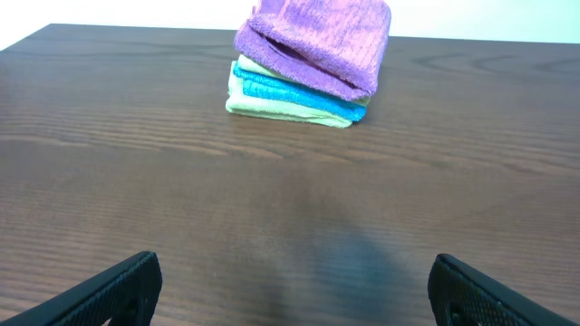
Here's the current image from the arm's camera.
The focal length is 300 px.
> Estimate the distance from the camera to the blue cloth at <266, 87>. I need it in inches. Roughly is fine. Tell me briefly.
13 inches or so.
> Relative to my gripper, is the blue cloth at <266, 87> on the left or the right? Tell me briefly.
Left, no doubt.
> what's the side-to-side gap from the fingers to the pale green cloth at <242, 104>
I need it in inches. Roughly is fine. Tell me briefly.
Roughly 2 inches left for the pale green cloth at <242, 104>.
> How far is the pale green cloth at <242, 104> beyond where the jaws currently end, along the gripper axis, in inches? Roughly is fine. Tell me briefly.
Close to 11 inches.
